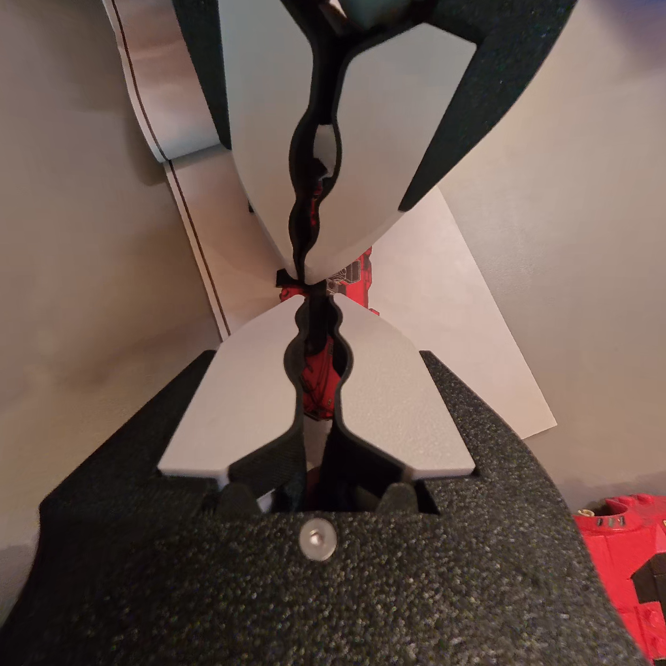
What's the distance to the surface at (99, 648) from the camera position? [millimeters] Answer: around 41 mm
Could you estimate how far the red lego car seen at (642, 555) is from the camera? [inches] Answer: around 4.6 in
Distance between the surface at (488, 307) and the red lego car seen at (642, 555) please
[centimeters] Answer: around 10.2 cm
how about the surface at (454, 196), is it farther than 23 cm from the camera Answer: no
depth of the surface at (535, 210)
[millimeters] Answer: around 161 mm
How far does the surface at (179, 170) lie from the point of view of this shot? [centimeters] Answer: around 15.5 cm
